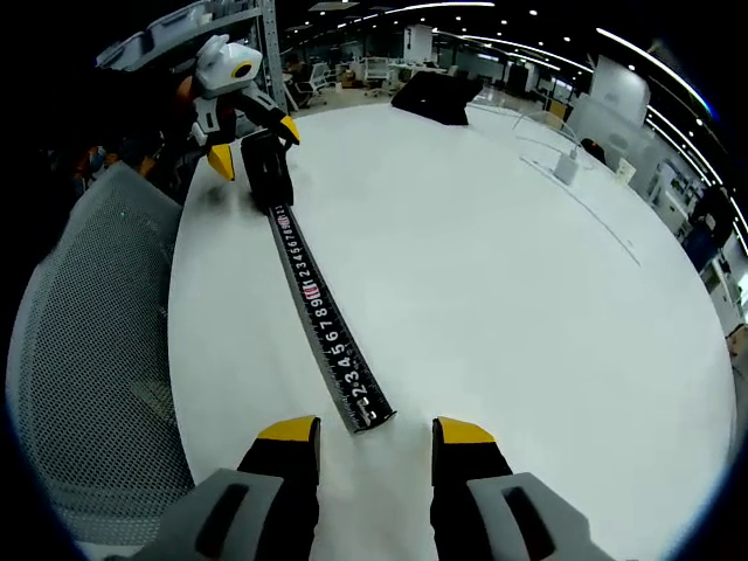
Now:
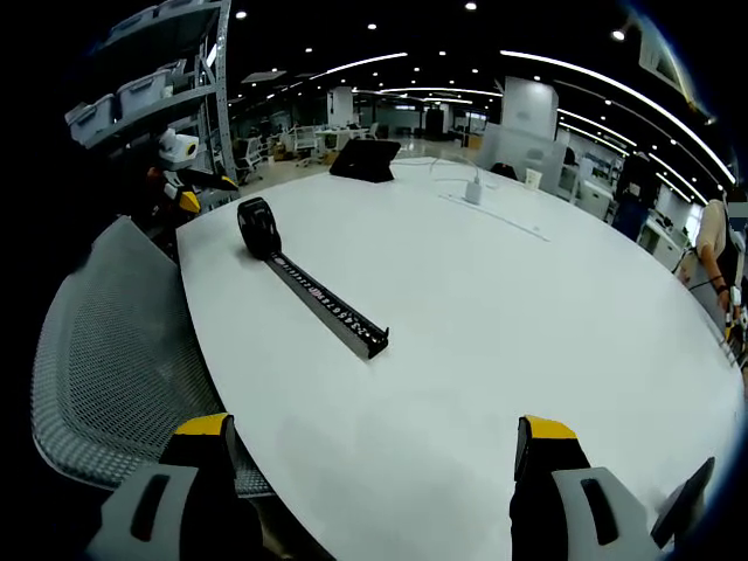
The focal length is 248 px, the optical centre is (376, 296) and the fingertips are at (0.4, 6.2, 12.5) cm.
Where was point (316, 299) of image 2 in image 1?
[298, 285]
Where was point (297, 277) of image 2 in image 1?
[292, 249]
